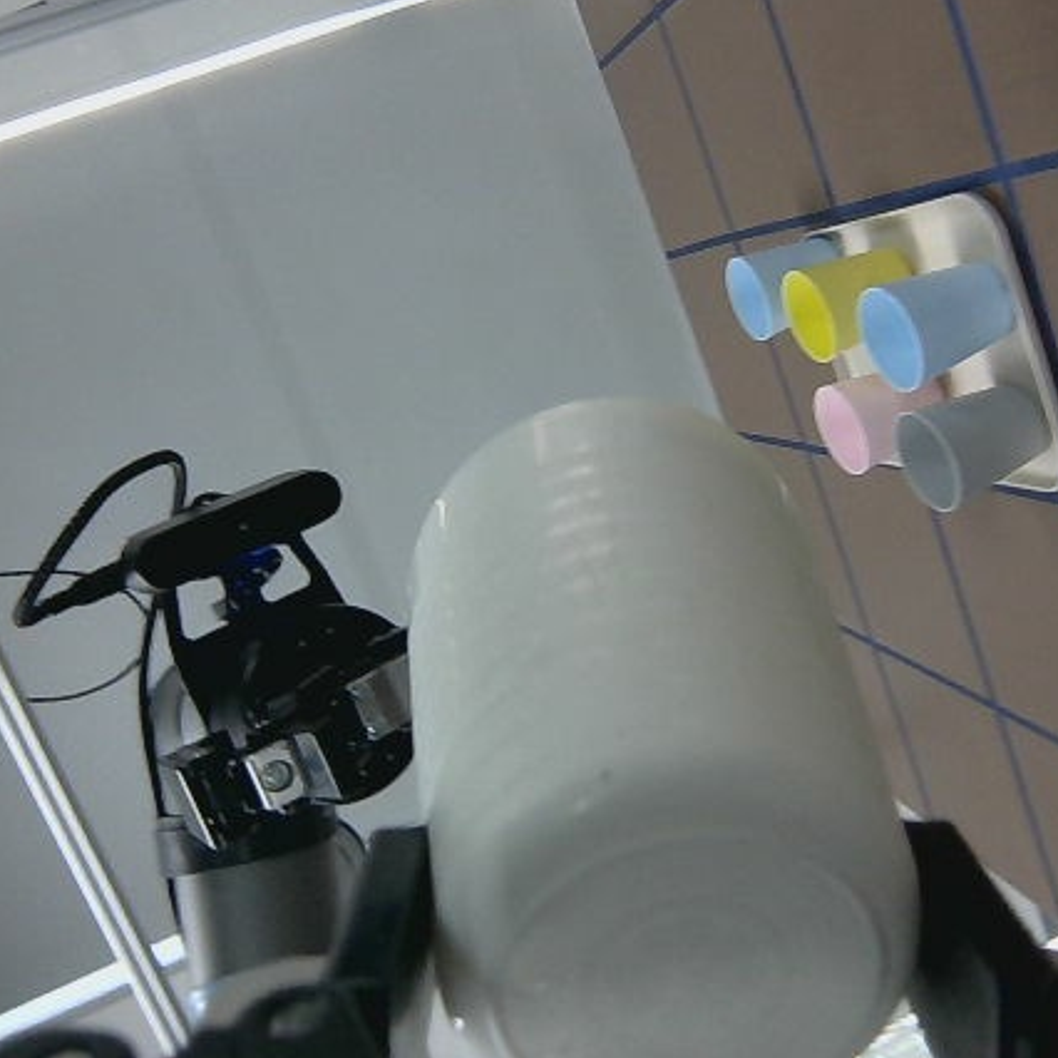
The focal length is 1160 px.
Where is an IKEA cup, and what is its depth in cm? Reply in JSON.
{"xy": [925, 324], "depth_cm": 76.4}
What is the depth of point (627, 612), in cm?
14.3
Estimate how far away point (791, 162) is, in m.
1.02
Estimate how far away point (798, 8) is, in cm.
90.5
